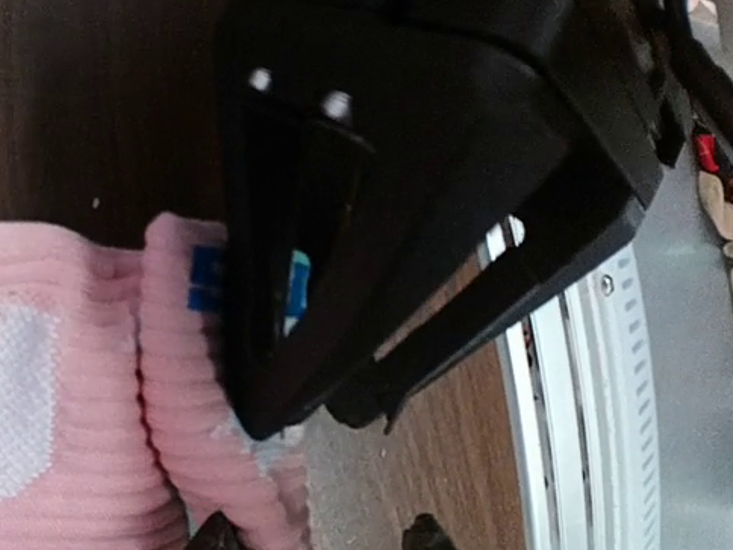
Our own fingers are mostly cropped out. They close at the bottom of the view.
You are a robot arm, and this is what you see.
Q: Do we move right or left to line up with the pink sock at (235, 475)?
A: left
